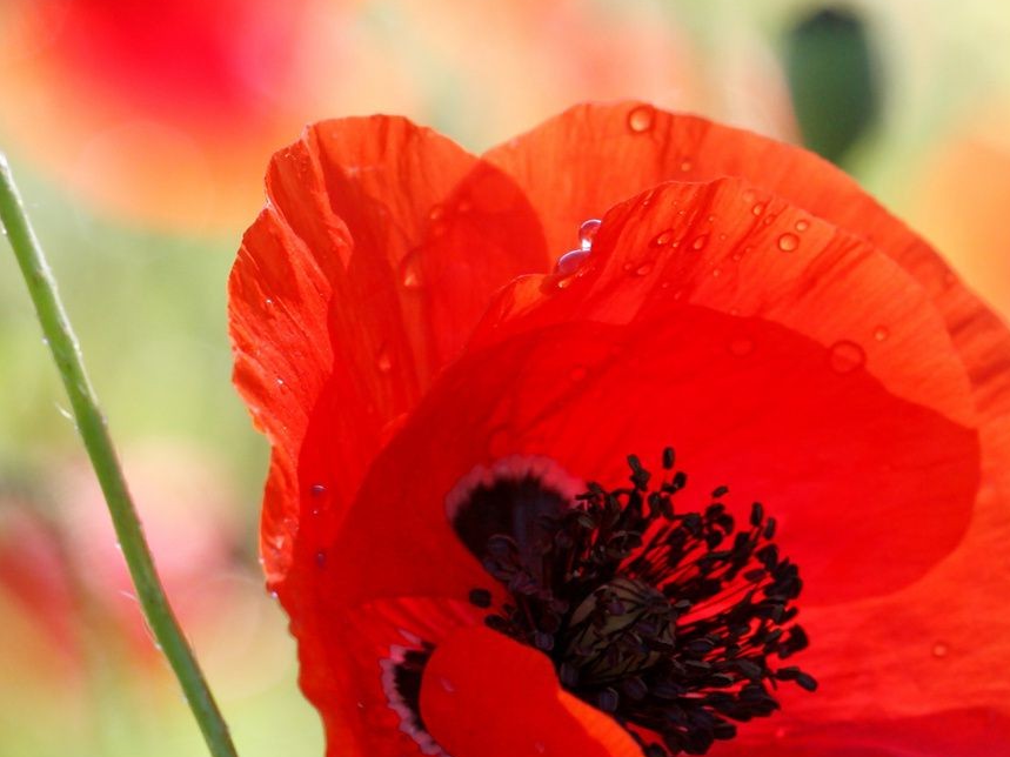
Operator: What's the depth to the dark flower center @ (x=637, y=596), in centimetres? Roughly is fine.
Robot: Its depth is about 24 cm.
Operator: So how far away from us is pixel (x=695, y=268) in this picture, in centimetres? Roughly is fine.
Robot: I'd estimate 22 cm.
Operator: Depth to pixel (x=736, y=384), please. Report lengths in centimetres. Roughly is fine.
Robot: About 23 cm from the camera.
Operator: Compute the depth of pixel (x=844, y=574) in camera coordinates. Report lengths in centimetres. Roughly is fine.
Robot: Close to 23 cm.
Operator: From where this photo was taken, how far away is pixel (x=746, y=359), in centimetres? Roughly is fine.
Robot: It's roughly 23 cm from the lens.
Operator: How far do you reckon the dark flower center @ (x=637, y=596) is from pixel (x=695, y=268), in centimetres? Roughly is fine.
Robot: I'd say 3 cm.
